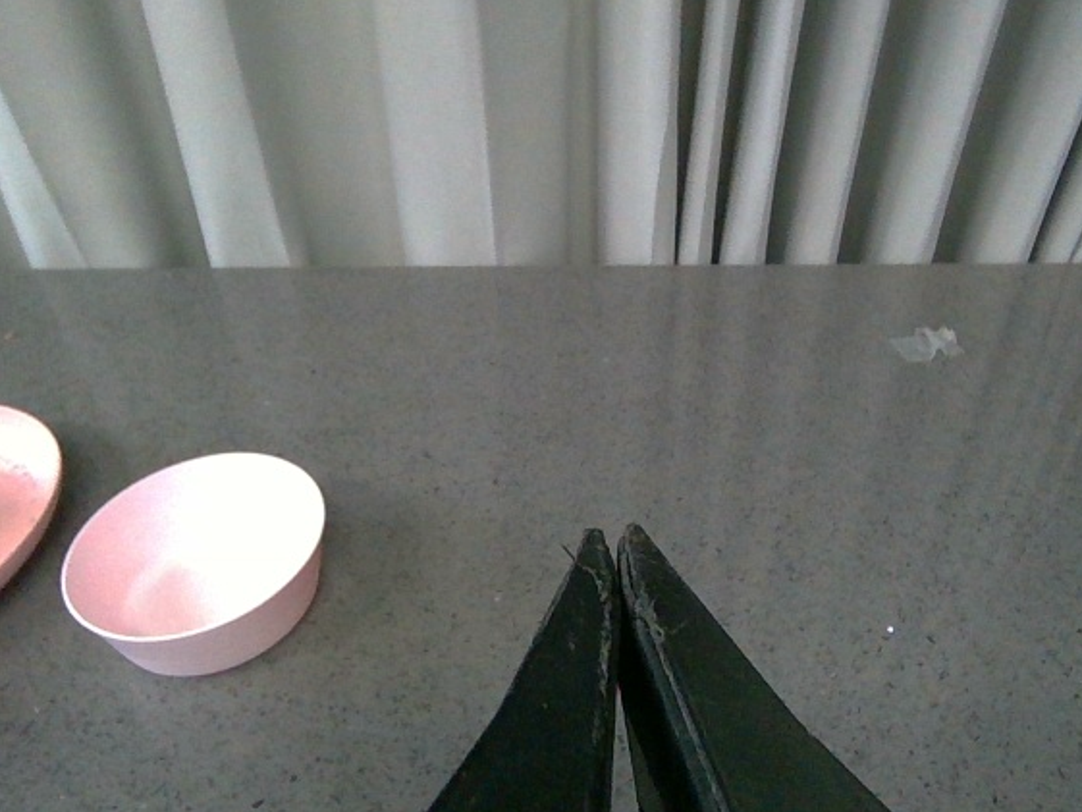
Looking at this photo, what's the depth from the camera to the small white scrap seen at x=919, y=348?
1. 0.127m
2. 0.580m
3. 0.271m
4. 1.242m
2. 0.580m
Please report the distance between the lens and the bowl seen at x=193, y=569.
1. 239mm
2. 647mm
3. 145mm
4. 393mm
4. 393mm
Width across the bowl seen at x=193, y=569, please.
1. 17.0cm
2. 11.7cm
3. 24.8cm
2. 11.7cm
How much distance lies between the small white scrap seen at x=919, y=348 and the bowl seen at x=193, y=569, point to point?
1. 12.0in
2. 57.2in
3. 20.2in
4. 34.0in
3. 20.2in
